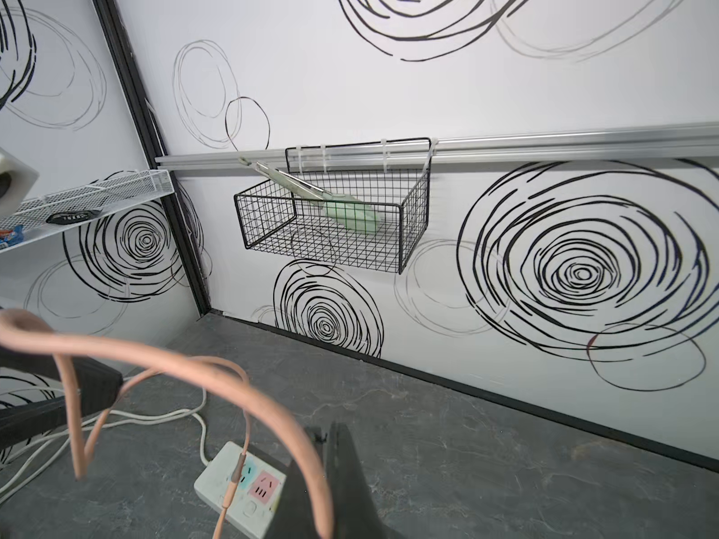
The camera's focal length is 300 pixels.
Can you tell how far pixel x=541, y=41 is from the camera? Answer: I'd estimate 39.0 cm.
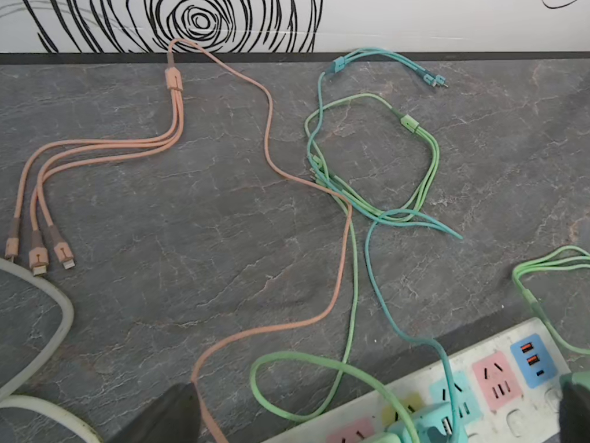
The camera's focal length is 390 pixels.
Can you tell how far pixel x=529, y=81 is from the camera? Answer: I'd estimate 53.7 cm.
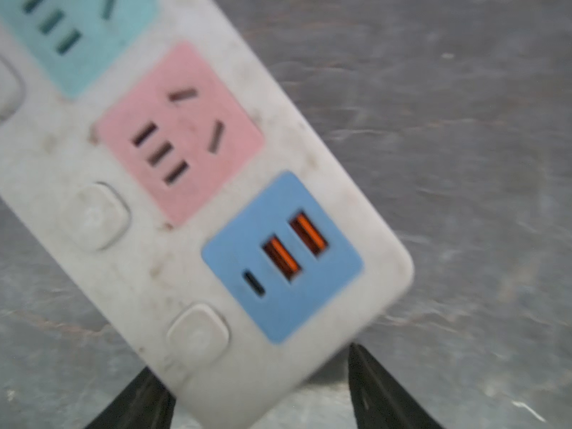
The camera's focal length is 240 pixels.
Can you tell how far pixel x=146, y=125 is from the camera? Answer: I'd estimate 6.3 cm.
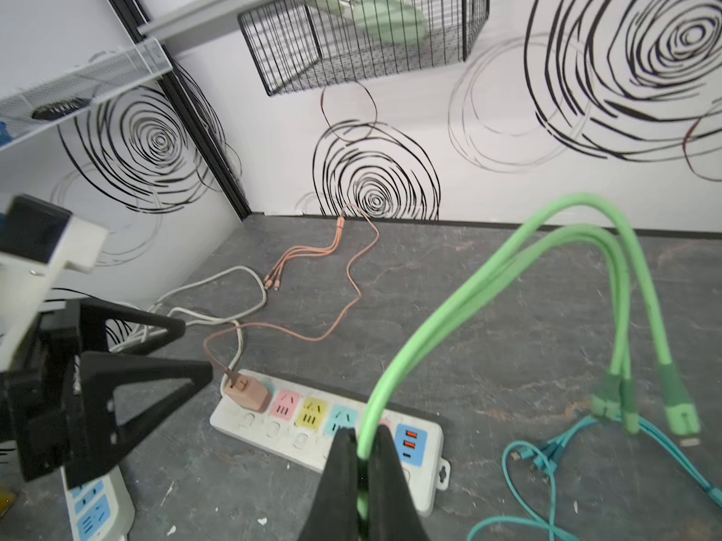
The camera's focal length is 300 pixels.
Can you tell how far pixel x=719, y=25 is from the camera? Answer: I'd estimate 33.7 cm.
